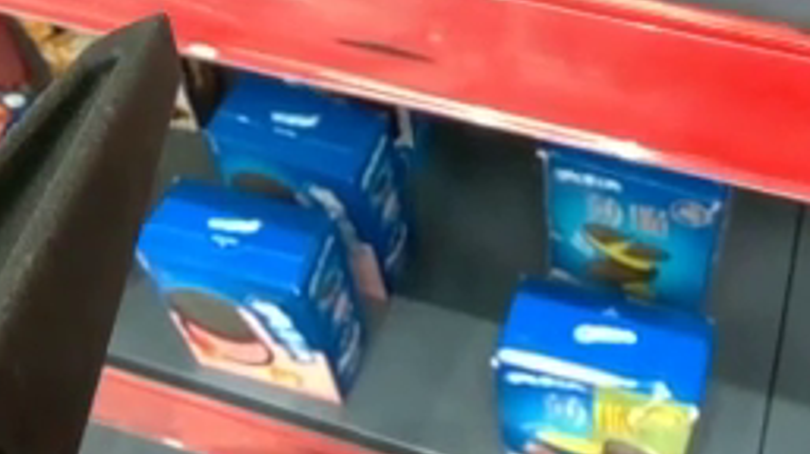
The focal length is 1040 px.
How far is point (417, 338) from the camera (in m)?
0.64
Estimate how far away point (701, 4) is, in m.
0.25
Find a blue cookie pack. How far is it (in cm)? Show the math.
Pixel: (606, 357)
Endpoints: (497, 362), (699, 412)
Size in pixels = √((699 − 497)² + (412 − 362)²) = 208 px
Physical size ≈ 9.9 cm
Distance from the camera = focal length × physical size / size in pixels = 1040 × 9.9 / 208 = 49.5 cm
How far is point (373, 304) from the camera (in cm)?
65.6
